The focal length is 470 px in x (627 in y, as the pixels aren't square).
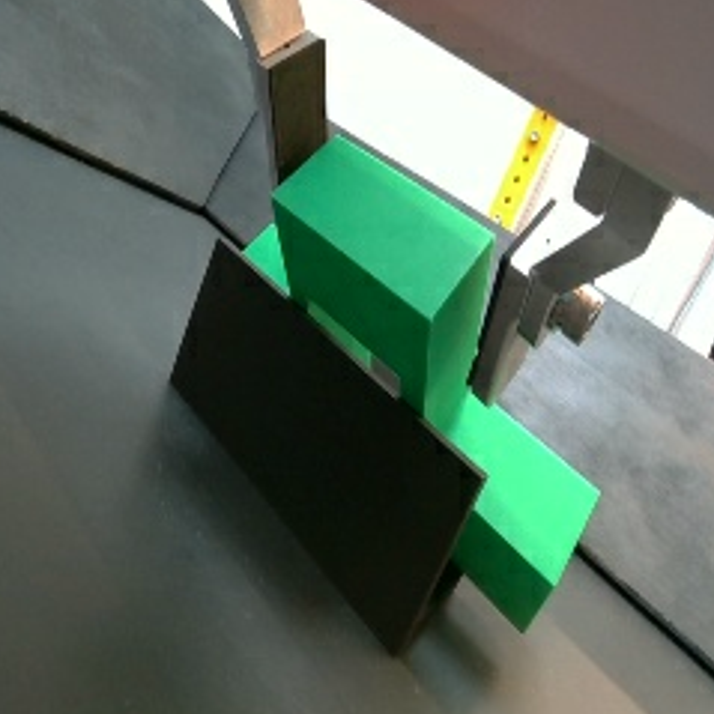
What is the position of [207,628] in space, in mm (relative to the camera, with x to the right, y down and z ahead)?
(-35, 48, 108)

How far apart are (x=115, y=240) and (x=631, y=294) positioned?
52.4 cm

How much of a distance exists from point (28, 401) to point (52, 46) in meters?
0.349

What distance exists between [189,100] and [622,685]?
531 millimetres

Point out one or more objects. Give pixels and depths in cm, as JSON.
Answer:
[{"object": "fixture", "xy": [330, 425], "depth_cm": 15.3}]

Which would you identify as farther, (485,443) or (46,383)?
(485,443)

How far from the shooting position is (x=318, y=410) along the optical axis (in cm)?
15.5

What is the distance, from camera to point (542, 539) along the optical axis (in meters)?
0.145

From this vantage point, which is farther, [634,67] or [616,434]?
[616,434]

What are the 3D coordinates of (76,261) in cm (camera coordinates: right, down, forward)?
(-13.9, -3.6, 23.0)

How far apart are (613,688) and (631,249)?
0.522ft

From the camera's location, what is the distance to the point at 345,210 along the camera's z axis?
0.185 m

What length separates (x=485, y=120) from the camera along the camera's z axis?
592 millimetres

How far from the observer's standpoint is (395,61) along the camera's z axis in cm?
64.4

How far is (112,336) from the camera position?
191 millimetres

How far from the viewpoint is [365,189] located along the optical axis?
0.189m

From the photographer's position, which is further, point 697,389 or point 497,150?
point 497,150

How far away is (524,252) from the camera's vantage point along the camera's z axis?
0.136 m
